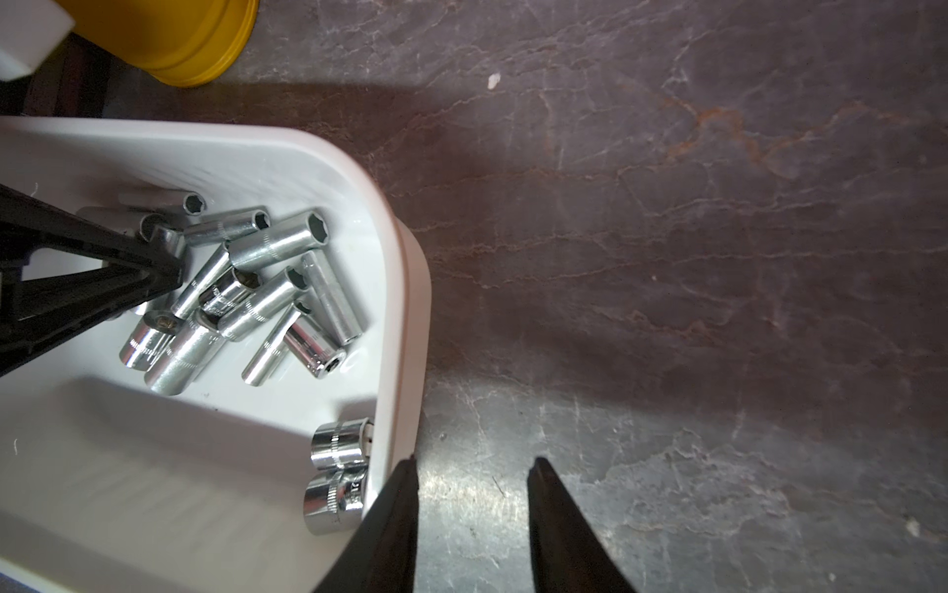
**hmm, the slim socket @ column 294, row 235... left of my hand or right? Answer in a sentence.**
The slim socket @ column 294, row 235 lies to the gripper's left.

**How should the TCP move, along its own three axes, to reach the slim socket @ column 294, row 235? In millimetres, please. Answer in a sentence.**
The fingertips will meet the slim socket @ column 294, row 235 after a gripper-frame move of 87 millimeters to the left, 37 millimeters up and 96 millimeters forward.

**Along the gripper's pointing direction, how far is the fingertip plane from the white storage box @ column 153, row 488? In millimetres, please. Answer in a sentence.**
Counting only the direction the gripper points, the white storage box @ column 153, row 488 is ahead of the jaw tips by 46 millimeters.

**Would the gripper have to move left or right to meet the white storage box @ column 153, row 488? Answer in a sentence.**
For alignment with the white storage box @ column 153, row 488, the direction of travel is left.

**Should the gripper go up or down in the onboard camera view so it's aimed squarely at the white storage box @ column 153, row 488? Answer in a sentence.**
In my own camera frame, to point at the white storage box @ column 153, row 488 I have to go down.

